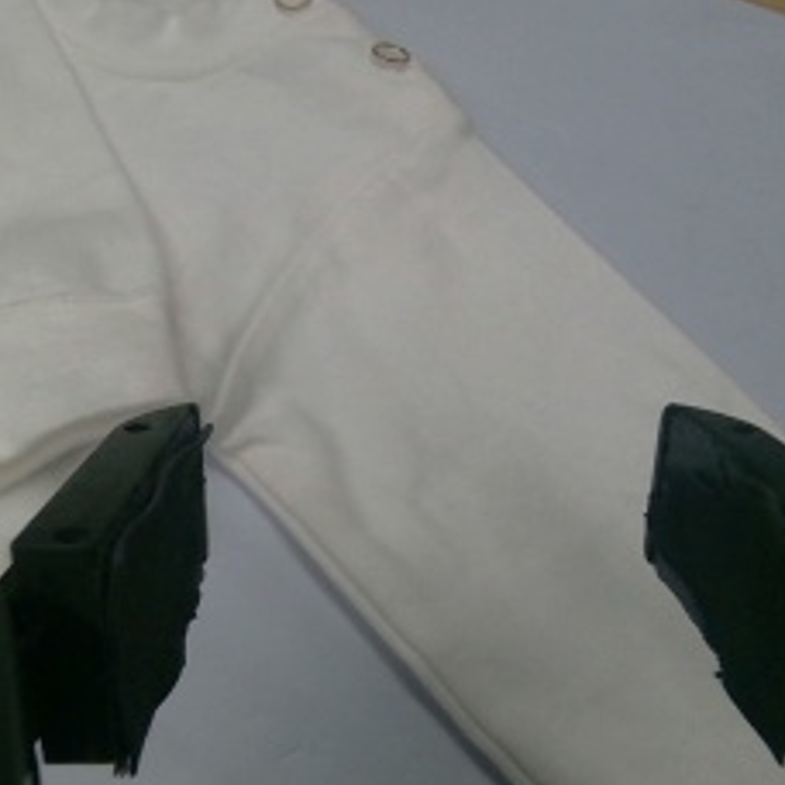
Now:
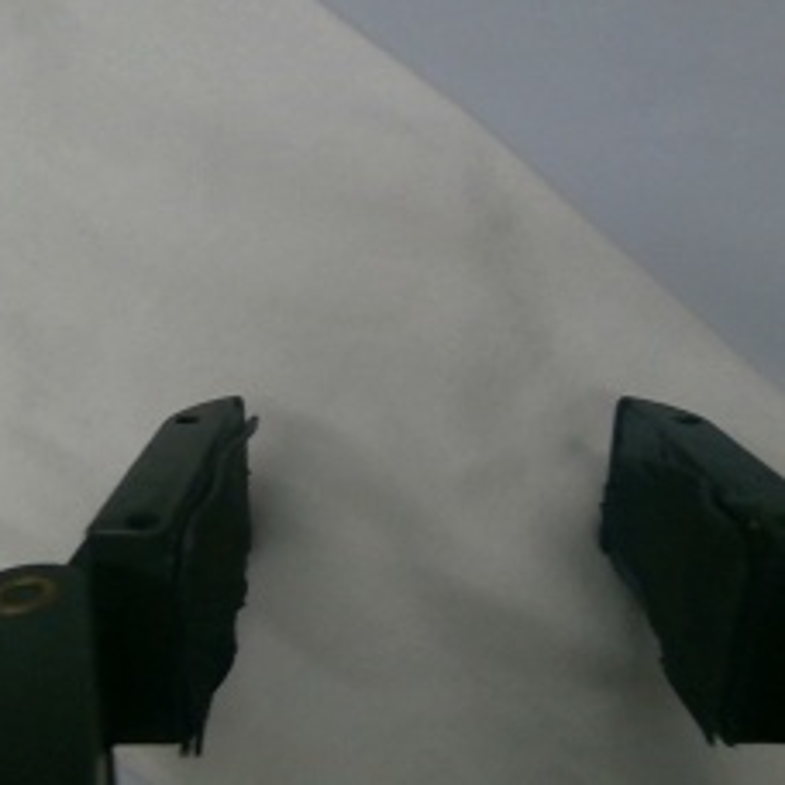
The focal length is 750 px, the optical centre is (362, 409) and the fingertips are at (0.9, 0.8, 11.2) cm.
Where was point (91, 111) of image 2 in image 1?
[467, 312]
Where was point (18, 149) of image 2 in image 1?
[418, 326]
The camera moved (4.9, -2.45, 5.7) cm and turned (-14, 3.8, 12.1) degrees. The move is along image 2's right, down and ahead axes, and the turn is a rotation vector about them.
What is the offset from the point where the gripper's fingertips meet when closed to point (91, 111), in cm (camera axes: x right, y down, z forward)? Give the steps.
Match in image 1: (467, 312)
Lens distortion: small
With the camera's turn undone = (467, 312) rotated by (14, -3.8, -12.1) degrees = (378, 102)
Parallax in x = 378 - 91 = 287 px
Pixels from centre = 378 - 362 = 16 px
Depth = (focal length * move right - pixels from centre * move ahead) / parallax = (750 * 4.9 - 16 * 5.7) / 287 = (3675 - 91.2) / 287 = 3583.8 / 287 = 12.5 cm
Right of the camera = (x - centre x) * depth / focal length = (91 - 362) * 12.5 / 750 = -4.5 cm
Down from the camera = (y - centre y) * depth / focal length = (111 - 409) * 12.5 / 750 = -5.0 cm
From the fingertips = (right, down, depth) - fingertips = (-4.5, -5.0, 12.5) - (0.9, 0.8, 11.2) = (-5.4, -5.8, 1.3) cm
Between the fingers? no
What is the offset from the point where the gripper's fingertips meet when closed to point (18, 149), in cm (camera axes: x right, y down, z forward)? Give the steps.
Match in image 1: (418, 326)
Lens distortion: small
With the camera's turn undone = (418, 326) rotated by (14, -3.8, -12.1) degrees = (330, 128)
Parallax in x = 330 - 18 = 312 px
Pixels from centre = 330 - 362 = -32 px
Depth = (focal length * move right - pixels from centre * move ahead) / parallax = (750 * 4.9 - (-32) * 5.7) / 312 = (3675 - (-182.4)) / 312 = 3857.4 / 312 = 12.4 cm
Right of the camera = (x - centre x) * depth / focal length = (18 - 362) * 12.4 / 750 = -5.7 cm
Down from the camera = (y - centre y) * depth / focal length = (149 - 409) * 12.4 / 750 = -4.3 cm
From the fingertips = (right, down, depth) - fingertips = (-5.7, -4.3, 12.4) - (0.9, 0.8, 11.2) = (-6.6, -5.1, 1.2) cm
Between the fingers? no
